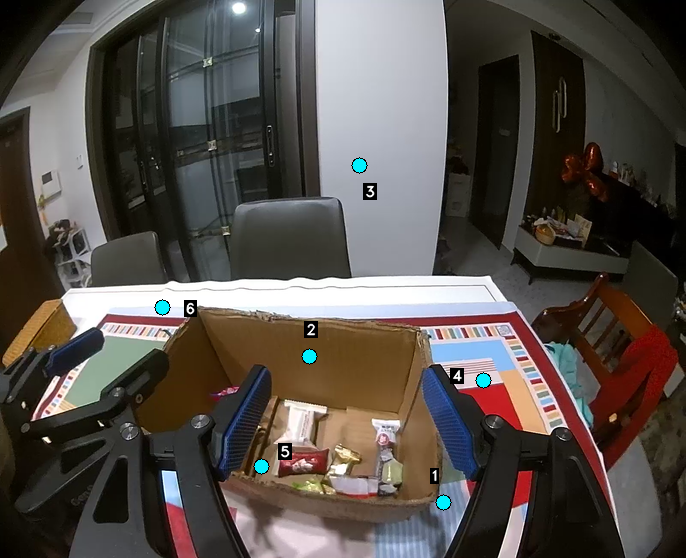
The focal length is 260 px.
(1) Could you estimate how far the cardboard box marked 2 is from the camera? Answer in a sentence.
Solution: The camera depth at the cardboard box marked 2 is 25.6 centimeters.
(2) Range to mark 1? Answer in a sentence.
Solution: The z-distance from the camera to mark 1 is 20.2 centimeters.
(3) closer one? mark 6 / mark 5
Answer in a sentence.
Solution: Depth-wise, of mark 6 and mark 5, the nearer is mark 5.
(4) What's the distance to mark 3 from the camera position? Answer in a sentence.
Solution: The camera sees mark 3 at a depth of 109.1 centimeters.
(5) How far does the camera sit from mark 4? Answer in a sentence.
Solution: The distance from the camera to mark 4 is 33.6 centimeters.
